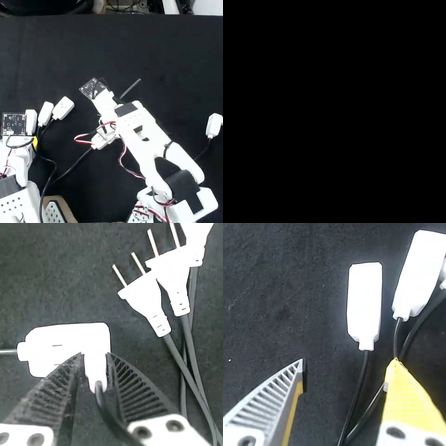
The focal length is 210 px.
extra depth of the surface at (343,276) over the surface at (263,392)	8.3 centimeters
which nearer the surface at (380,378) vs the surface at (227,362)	the surface at (380,378)
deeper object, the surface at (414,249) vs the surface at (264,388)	the surface at (414,249)
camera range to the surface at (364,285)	14.1 centimeters
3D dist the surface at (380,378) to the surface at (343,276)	8.7 centimeters
